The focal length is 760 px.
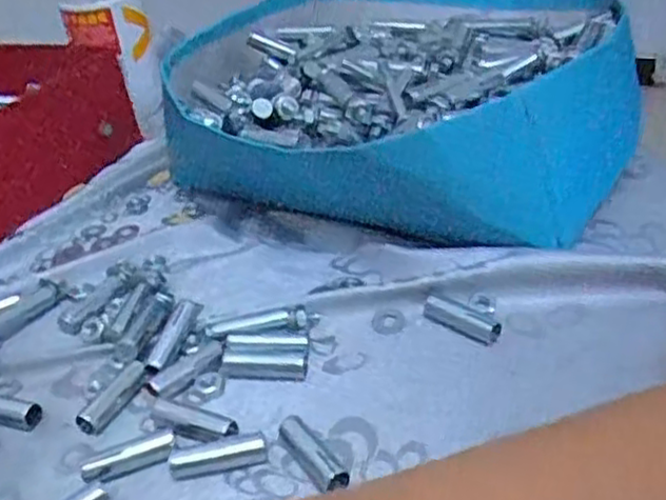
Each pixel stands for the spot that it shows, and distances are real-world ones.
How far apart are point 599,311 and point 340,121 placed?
16.3 centimetres

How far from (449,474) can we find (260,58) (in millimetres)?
362

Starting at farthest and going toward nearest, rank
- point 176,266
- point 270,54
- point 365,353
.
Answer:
point 270,54 > point 176,266 > point 365,353

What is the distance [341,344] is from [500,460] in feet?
0.47

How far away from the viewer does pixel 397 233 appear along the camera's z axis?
44.2 centimetres

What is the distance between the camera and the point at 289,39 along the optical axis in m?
0.53

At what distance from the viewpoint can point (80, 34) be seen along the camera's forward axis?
602 mm

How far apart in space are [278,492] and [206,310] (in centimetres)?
12.9

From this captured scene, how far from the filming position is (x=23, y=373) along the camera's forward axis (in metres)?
0.38

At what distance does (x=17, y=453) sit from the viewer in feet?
1.11

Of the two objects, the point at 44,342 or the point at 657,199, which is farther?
the point at 657,199

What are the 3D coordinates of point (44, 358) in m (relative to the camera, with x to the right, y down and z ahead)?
(-0.146, 0.055, 0.387)

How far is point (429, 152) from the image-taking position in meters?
0.41

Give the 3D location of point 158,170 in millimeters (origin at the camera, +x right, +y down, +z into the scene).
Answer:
(-126, -58, 551)

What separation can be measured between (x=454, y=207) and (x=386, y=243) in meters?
0.04

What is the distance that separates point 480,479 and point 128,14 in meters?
0.50

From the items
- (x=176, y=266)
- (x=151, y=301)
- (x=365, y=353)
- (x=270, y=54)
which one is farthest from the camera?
(x=270, y=54)

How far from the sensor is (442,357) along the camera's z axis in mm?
356

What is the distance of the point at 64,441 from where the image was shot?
1.114 ft

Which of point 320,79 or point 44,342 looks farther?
point 320,79

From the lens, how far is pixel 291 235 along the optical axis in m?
0.46

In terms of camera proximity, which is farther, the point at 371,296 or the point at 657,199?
the point at 657,199

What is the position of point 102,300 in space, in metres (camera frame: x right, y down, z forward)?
(-0.126, 0.028, 0.418)
